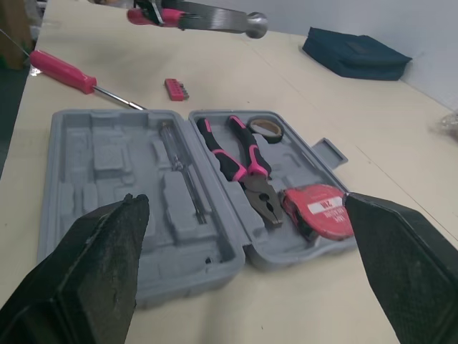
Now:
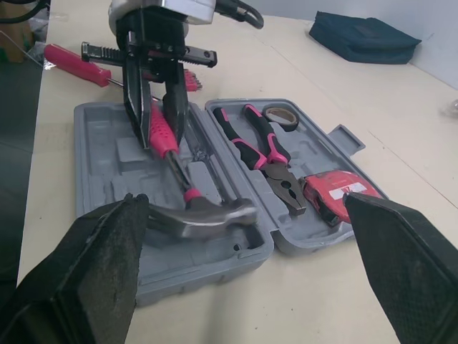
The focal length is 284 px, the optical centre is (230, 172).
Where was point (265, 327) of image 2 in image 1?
out of view
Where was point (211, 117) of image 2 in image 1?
[193, 127]
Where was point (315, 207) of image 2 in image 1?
[293, 221]
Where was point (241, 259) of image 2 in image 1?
[209, 273]
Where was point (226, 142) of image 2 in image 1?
[206, 153]
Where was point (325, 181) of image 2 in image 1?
[304, 195]
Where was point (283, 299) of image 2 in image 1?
[253, 317]
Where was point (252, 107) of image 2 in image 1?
[237, 119]
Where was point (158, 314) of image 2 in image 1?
hidden
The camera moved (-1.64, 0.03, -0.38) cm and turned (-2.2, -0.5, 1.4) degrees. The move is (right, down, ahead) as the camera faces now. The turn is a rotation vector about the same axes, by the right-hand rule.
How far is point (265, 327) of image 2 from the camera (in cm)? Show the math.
In image 1: out of view, so can't triangulate
Depth: about 16.6 cm
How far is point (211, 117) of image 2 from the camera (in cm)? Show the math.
In image 1: (193, 127)
Lens distortion: small
Corrected for the turn = (193, 127) rotated by (2.2, 0.5, -1.4) degrees = (194, 117)
Shift in x = 194 - 211 = -17 px
Pixels from centre = 194 - 230 = -36 px
Depth = (focal length * move right - pixels from centre * move ahead) / shift = (284 * (-1.64) - (-36) * (-0.38)) / (-17) = (-465.76 - 13.68) / (-17) = -479.44 / (-17) = 28.2 cm
